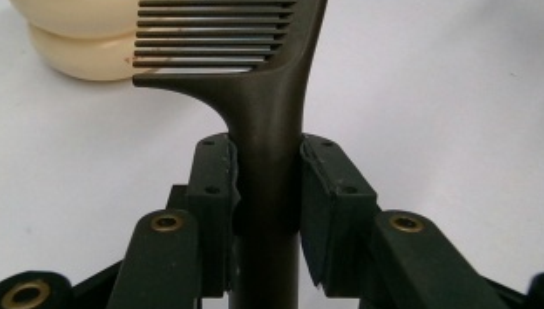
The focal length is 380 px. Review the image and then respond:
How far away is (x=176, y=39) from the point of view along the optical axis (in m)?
0.09

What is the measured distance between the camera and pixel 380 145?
0.744 feet

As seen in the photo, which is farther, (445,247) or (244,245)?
(244,245)

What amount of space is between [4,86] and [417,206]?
0.26 m

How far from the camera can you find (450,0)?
0.32m

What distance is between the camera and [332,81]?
25.4cm

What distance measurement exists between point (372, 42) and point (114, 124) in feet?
0.62

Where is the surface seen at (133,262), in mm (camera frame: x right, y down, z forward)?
(-23, 18, 60)

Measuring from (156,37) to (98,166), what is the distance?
0.13 metres

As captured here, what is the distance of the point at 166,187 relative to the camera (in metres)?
0.20

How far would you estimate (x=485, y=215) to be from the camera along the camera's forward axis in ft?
0.68

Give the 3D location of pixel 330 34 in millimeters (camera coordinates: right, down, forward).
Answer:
(42, -88, 283)

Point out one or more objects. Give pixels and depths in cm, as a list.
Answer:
- dark comb [262, 88]: 9.3 cm

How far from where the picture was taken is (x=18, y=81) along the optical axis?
0.23 meters

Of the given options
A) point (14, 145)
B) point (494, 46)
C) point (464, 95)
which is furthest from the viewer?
point (494, 46)

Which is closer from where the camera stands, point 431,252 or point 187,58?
point 431,252

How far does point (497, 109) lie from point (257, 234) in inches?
8.67

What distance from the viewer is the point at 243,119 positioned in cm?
9.4
